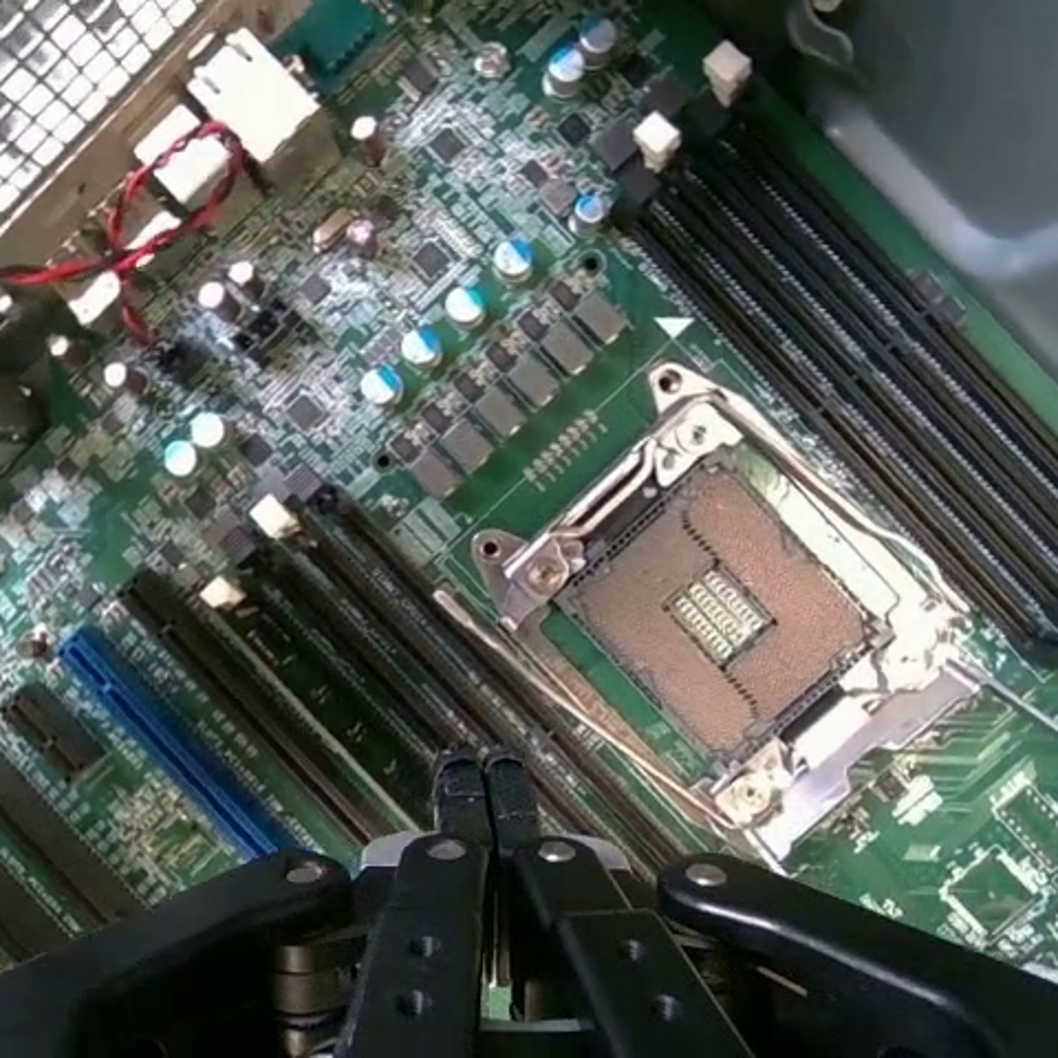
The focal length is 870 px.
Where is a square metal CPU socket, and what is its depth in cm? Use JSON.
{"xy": [706, 600], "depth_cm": 20.1}
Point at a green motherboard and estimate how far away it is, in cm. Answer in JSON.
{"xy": [975, 832], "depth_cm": 20.0}
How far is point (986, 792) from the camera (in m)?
0.199
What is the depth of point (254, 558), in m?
0.192
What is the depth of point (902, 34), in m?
0.161
